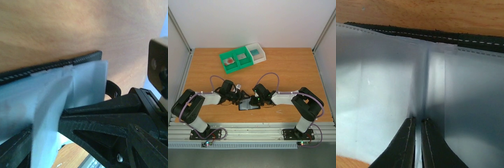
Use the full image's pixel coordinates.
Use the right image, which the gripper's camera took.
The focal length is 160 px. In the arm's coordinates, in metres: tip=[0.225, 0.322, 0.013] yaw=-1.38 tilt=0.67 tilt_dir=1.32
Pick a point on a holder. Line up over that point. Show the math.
Holder: pixel (482, 96)
Where the gripper would land: (418, 126)
Error right in the picture: about 0.036 m
Error up in the picture: about 0.026 m
Picture right, in the arm's axes = (cos(yaw), sin(yaw)) = (cos(-1.38), sin(-1.38)) = (0.190, -0.982)
Picture up, in the arm's axes = (-sin(yaw), cos(yaw)) = (0.982, 0.190)
Move = error right * picture right + error up * picture up = 0.036 * (0.190, -0.982) + 0.026 * (0.982, 0.190) = (0.032, -0.030) m
New position = tip + move = (0.225, 0.322) + (0.032, -0.030) = (0.257, 0.292) m
Length of the move = sqrt(0.032^2 + (-0.030)^2) = 0.044 m
Lined up already (within 0.02 m)? 0.044 >= 0.02, so no
